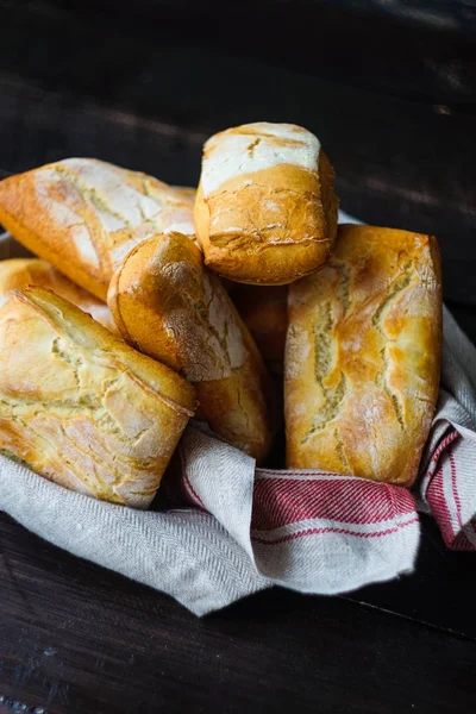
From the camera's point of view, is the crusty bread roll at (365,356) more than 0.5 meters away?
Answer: Yes.
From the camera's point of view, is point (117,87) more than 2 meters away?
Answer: No.
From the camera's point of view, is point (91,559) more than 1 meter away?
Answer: No.
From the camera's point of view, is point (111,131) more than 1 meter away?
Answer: No.
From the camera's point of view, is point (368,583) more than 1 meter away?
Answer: No.
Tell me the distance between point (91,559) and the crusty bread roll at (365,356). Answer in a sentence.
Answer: Going straight from point (91,559) to the crusty bread roll at (365,356) covers 17.7 centimeters.
